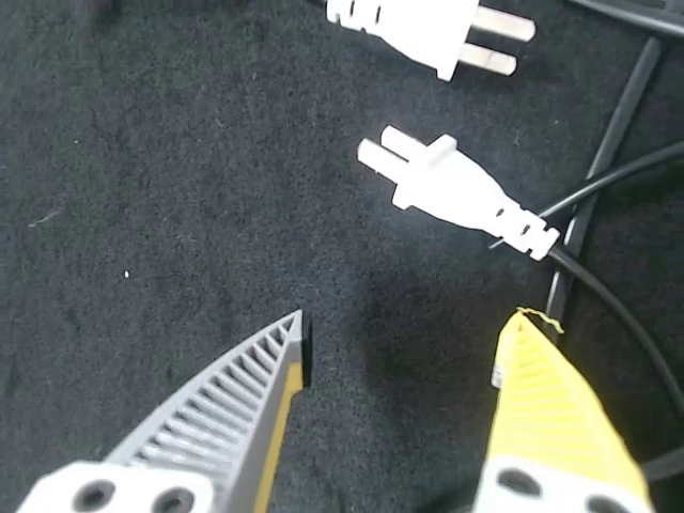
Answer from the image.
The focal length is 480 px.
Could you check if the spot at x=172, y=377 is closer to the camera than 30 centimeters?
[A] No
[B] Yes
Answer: [B]
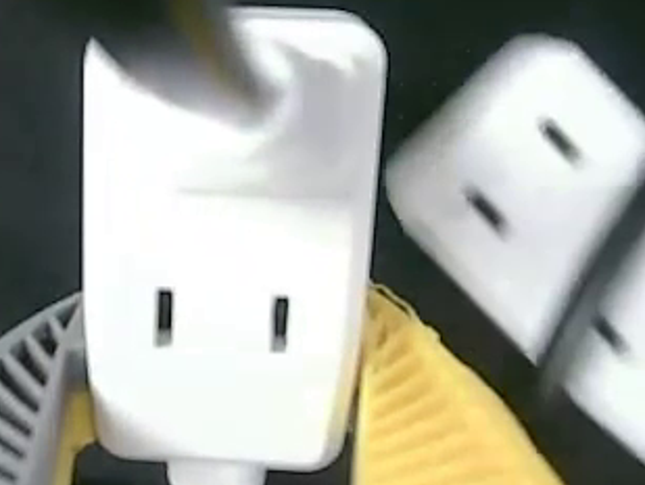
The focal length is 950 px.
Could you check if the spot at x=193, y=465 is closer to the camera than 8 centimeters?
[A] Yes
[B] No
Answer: [B]
